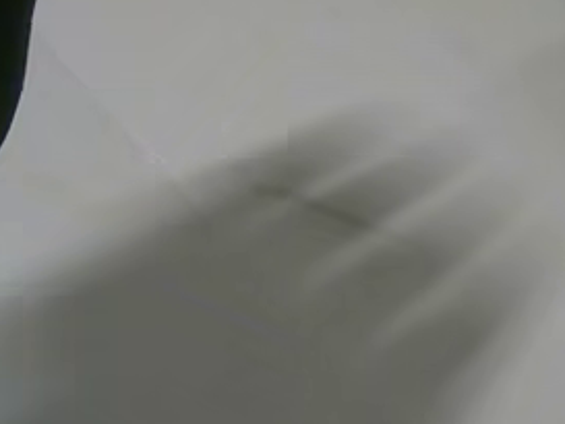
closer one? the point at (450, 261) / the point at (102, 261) The point at (102, 261)
